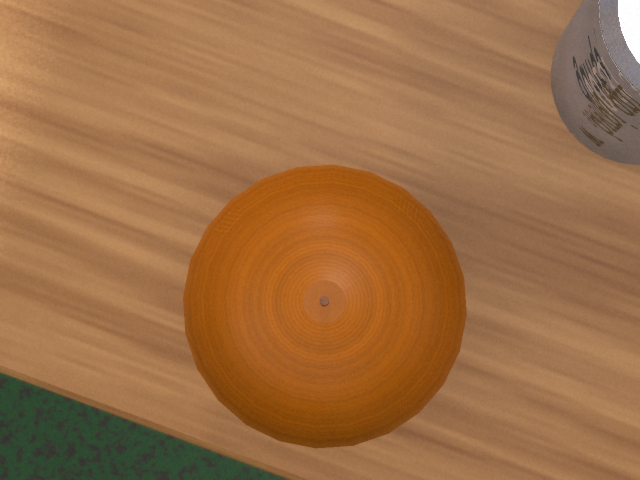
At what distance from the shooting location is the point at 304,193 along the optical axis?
62.2cm

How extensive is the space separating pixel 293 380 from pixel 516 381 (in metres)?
0.095

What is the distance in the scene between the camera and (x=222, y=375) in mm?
625

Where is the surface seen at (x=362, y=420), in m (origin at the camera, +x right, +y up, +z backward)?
(0.012, -0.050, -0.622)

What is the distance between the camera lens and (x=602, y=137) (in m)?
0.647

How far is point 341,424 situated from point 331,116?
0.359 feet

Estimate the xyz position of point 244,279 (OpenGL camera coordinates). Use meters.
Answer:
(-0.020, -0.011, -0.615)

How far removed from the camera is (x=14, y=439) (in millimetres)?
1550

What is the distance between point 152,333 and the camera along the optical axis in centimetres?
68.3

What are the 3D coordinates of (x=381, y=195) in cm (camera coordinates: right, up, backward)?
(1.7, 1.2, -62.7)

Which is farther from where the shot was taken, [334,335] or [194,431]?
[194,431]

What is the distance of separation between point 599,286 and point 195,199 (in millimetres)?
125

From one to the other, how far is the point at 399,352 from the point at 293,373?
29mm

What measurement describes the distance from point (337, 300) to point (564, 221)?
0.343ft

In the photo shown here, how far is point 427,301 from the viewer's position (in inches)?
24.33

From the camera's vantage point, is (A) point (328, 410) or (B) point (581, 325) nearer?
(A) point (328, 410)

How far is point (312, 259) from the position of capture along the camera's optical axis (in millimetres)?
611

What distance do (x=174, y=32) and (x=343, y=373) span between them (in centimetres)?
13.5

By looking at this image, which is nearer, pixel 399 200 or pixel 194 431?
pixel 399 200

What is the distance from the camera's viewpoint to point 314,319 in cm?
60.8

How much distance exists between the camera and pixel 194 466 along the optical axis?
1548 mm
